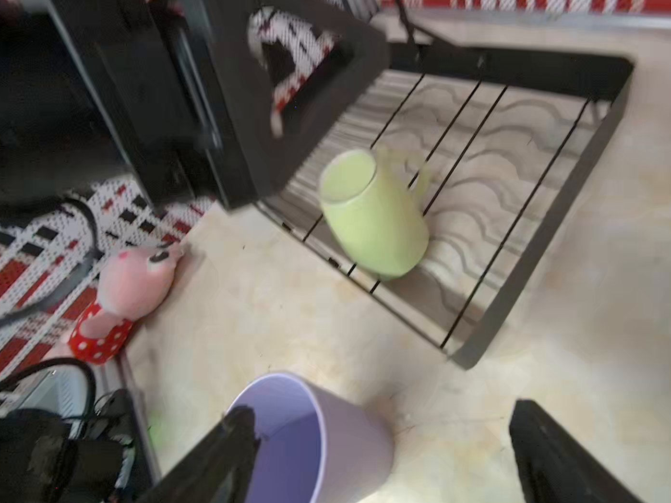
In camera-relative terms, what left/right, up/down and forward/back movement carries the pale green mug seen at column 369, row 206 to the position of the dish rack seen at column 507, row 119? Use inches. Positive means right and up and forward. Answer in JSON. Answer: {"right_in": 6.1, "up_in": 4.1, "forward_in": 4.1}
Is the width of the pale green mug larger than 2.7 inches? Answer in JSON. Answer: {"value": true}
